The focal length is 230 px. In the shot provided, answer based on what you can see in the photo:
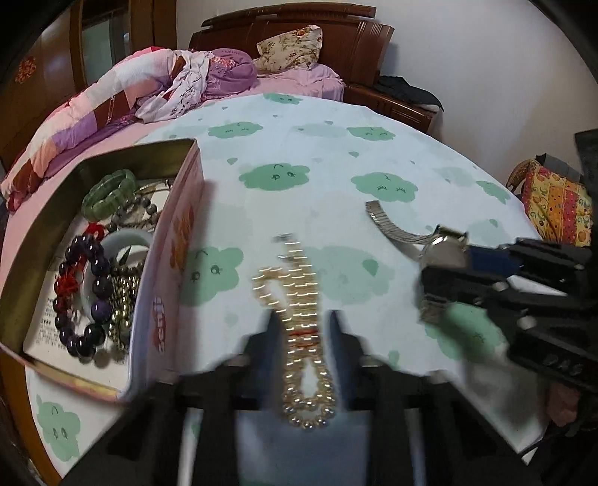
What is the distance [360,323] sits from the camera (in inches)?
4.95

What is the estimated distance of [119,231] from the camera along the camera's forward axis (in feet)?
0.39

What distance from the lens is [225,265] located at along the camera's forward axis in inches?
5.62

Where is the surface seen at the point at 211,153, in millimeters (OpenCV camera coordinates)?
(-98, -113, 218)

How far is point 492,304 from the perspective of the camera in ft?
0.25

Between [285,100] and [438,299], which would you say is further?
[285,100]

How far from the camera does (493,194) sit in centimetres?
21.1

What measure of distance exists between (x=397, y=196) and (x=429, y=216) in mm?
35

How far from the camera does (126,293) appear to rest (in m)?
0.10

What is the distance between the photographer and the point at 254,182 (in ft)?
0.63

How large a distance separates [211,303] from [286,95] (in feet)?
1.18

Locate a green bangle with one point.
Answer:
(108, 194)

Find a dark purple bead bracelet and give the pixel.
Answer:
[80, 299]

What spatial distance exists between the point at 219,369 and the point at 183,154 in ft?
0.59

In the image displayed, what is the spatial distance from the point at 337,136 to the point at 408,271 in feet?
0.63

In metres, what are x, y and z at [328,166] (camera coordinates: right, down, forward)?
(0.027, -0.090, 0.213)

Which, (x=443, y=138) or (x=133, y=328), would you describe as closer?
(x=133, y=328)

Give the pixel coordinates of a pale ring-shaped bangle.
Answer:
(129, 239)

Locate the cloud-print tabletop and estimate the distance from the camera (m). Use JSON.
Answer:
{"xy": [336, 150], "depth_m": 0.233}

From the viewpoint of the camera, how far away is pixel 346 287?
139 mm

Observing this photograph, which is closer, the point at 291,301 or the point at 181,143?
the point at 291,301
